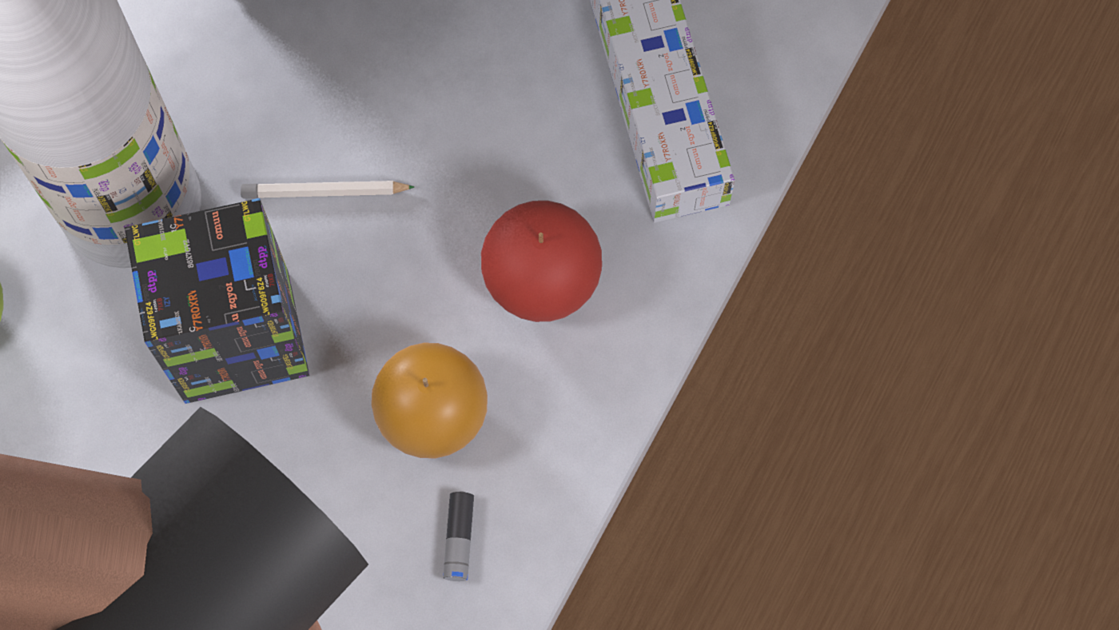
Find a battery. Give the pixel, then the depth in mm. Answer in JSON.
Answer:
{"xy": [458, 536], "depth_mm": 1105}

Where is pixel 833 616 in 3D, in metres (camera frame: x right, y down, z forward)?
(0.280, 0.308, 1.965)

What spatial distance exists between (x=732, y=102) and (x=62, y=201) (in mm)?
415

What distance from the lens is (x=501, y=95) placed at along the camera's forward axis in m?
1.211

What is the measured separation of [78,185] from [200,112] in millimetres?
171

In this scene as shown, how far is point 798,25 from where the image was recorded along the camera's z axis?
122.7 cm

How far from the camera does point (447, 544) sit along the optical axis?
1106mm

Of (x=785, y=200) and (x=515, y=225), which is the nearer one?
(x=515, y=225)

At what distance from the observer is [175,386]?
1.111m

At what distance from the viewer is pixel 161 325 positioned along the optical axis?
1.034 meters

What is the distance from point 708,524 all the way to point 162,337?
1.052 m

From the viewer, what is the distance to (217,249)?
3.440 ft

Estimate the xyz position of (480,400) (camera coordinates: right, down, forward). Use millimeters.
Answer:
(-45, 49, 1099)

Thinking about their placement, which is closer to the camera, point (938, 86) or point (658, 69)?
point (658, 69)

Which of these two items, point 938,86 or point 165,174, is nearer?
point 165,174

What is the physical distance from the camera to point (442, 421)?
1.084 m

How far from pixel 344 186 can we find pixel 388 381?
152 mm

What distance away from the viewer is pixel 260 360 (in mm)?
1103
